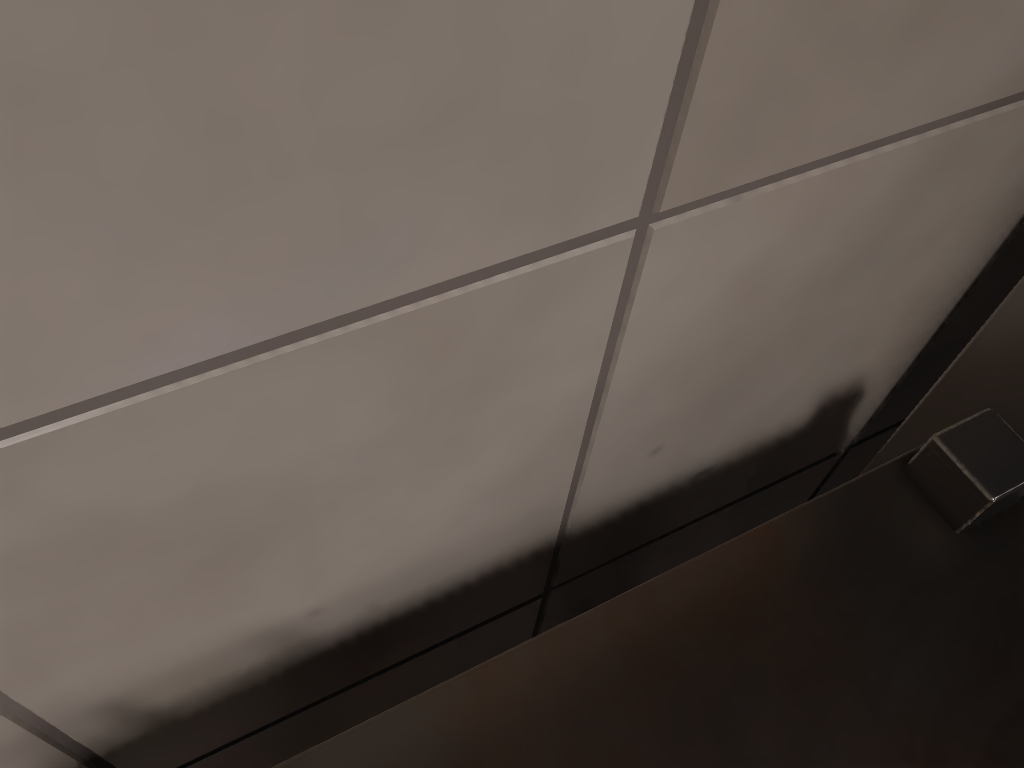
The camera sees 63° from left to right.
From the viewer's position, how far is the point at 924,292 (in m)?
0.347

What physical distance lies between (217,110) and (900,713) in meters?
0.257

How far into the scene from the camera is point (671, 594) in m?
0.278

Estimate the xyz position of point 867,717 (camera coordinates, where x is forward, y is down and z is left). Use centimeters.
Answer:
(25.9, 10.4, -11.1)

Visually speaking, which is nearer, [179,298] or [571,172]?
[179,298]

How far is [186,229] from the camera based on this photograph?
149 mm

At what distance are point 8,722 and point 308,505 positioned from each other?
0.388 ft

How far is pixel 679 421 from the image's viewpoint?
32.8 centimetres

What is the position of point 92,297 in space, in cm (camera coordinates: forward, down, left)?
(15.0, -1.6, 7.6)

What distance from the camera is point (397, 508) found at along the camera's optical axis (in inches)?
10.64

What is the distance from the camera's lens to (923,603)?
28.2cm

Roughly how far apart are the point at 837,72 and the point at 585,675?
0.609 feet

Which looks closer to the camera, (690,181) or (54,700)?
(690,181)

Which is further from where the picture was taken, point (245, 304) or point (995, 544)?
point (995, 544)

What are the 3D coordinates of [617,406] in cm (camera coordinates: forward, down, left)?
(29.0, 0.8, -3.7)

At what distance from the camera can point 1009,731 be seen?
0.259 meters

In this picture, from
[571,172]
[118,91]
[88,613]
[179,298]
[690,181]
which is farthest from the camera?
[88,613]

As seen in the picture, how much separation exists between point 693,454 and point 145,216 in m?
0.270

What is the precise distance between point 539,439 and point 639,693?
0.282ft

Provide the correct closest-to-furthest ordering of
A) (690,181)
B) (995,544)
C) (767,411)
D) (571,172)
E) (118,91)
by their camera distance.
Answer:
(118,91) → (571,172) → (690,181) → (995,544) → (767,411)

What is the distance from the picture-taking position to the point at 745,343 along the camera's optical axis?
30.1 cm

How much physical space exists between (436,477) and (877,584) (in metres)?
0.155

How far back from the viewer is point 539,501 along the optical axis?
32.2 centimetres
